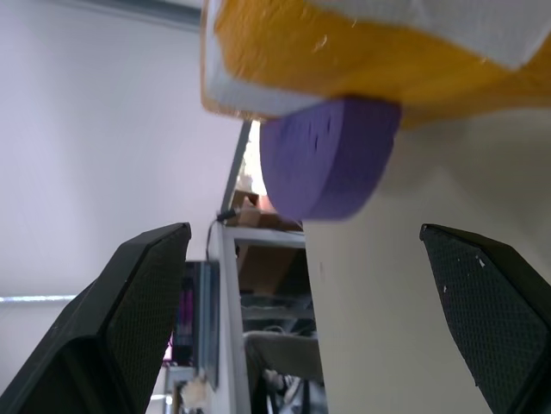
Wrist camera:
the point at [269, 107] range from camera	16 cm
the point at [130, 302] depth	6 cm
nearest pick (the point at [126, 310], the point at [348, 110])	the point at [126, 310]
